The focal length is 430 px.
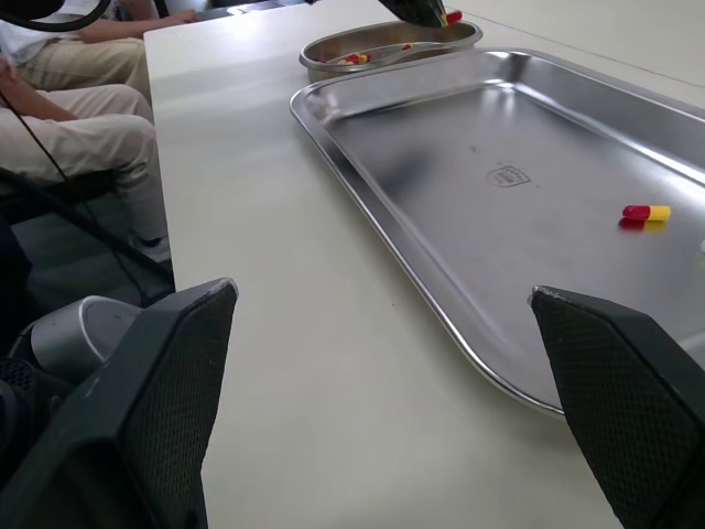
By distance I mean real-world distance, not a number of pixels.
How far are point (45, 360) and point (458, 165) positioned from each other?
337 mm

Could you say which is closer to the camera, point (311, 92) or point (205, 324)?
point (205, 324)

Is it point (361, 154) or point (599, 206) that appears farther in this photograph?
point (361, 154)

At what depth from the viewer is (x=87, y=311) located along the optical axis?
35.4cm

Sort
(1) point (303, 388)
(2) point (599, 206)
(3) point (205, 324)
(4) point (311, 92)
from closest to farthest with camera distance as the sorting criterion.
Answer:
(3) point (205, 324) < (1) point (303, 388) < (2) point (599, 206) < (4) point (311, 92)

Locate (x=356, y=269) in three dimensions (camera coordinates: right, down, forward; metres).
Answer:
(0.003, 0.000, 0.199)

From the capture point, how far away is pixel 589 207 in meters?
0.221

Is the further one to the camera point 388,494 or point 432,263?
point 432,263

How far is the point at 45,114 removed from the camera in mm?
1044

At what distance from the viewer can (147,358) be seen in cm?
6.2

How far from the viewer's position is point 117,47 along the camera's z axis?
47.67 inches

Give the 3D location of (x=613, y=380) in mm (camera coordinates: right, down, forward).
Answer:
(45, 19, 71)

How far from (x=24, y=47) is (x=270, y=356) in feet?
5.077

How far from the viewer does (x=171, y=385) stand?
0.211 feet

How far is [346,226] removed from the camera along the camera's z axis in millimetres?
225

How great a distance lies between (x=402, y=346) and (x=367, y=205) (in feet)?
0.237

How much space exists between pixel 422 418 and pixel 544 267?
0.315 ft

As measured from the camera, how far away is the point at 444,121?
0.313 m

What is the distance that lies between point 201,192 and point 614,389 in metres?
0.250

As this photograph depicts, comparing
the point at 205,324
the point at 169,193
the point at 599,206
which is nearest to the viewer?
the point at 205,324

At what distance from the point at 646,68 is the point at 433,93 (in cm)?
17.9

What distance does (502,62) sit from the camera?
0.347 metres

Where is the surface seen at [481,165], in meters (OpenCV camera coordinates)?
(0.082, -0.063, 0.261)
